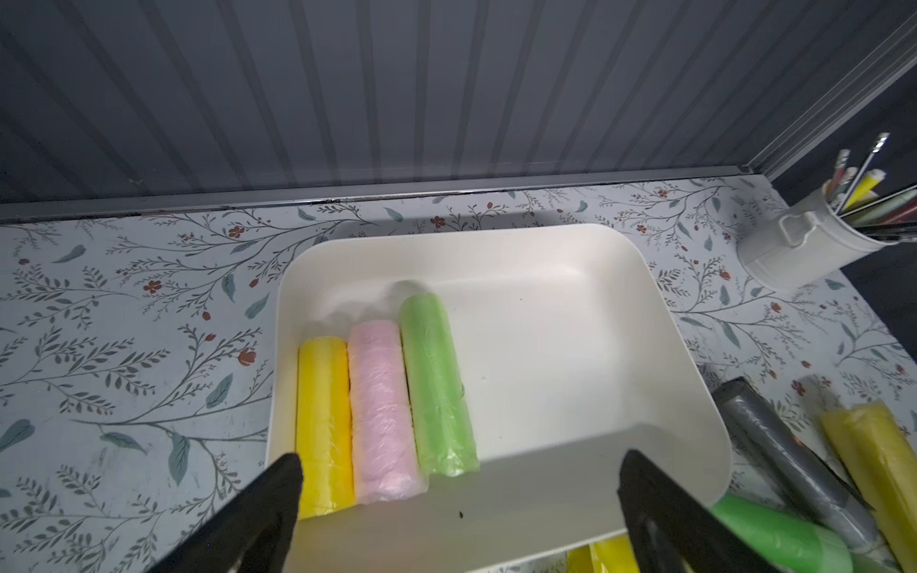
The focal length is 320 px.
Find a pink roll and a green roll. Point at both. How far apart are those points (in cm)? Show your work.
Pink roll: pixel (382, 407), depth ≈ 26.4 cm
Green roll: pixel (433, 382), depth ≈ 27.8 cm
Offset across the image ≈ 4.4 cm
Depth offset = 27.8 - 26.4 = 1.4 cm
Total distance = sqrt(offset across the image^2 + depth offset^2) = sqrt(4.4^2 + 1.4^2) = 4.6 cm
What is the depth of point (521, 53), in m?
0.35
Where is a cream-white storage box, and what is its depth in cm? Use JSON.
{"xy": [570, 308], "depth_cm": 38.9}
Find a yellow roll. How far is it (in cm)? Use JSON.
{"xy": [322, 421], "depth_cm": 25.6}
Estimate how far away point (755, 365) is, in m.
0.40
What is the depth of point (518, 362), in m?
0.35
